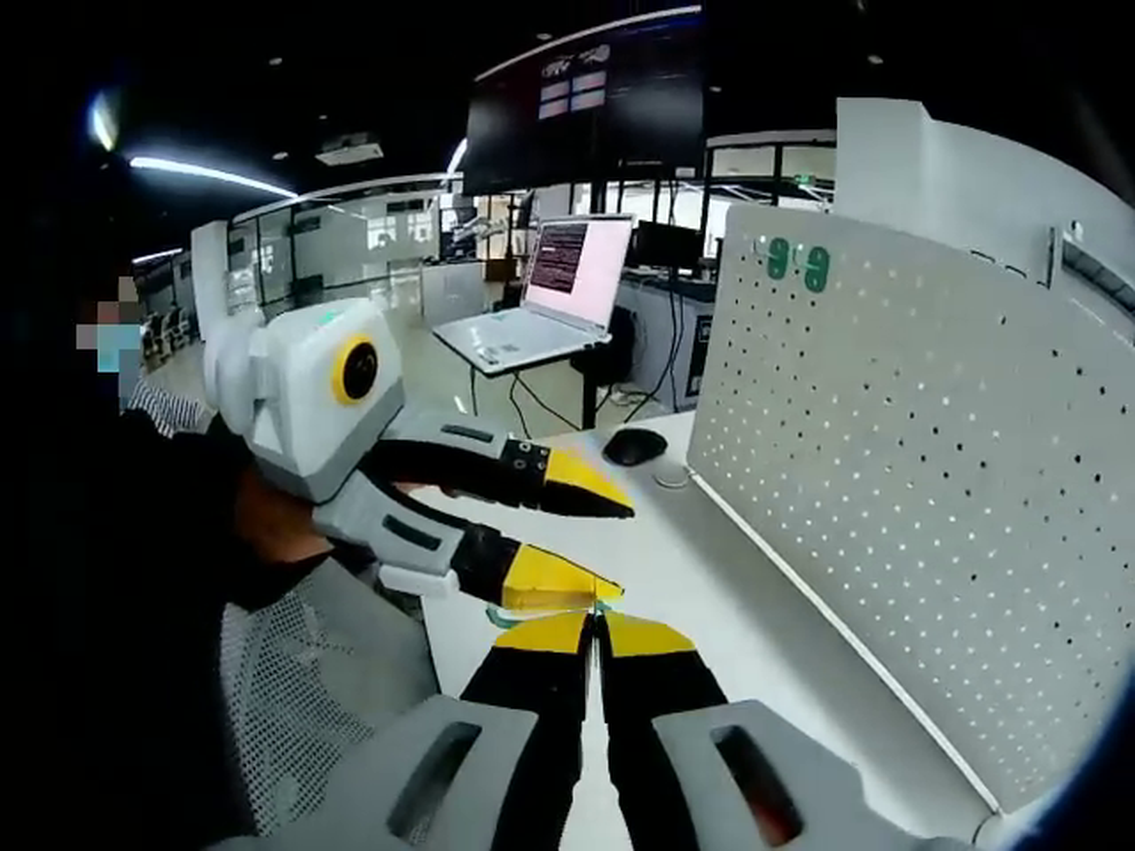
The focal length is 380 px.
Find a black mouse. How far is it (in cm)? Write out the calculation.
Location: (632, 447)
Opposite edges: (605, 446), (665, 446)
Size in the image = 665 - 605 = 60 px
True size: about 9.5 cm
Distance from the camera = focal length * true size / size in the image = 380 * 9.5 / 60 = 60.2 cm
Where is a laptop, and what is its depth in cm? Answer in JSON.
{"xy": [561, 318], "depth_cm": 78.2}
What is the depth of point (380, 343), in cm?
13.2
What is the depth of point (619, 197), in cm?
442.6
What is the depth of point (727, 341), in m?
0.413
